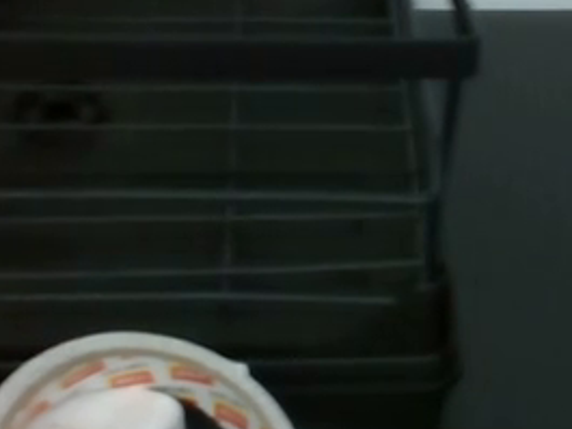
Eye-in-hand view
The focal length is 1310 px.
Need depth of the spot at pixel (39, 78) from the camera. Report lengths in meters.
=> 0.375
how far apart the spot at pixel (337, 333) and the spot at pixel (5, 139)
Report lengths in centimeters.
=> 17.9
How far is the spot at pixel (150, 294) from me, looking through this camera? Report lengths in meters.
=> 0.469
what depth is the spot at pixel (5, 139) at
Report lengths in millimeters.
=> 550
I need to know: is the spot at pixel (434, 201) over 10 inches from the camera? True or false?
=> true
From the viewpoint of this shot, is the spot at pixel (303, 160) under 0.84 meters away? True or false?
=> true
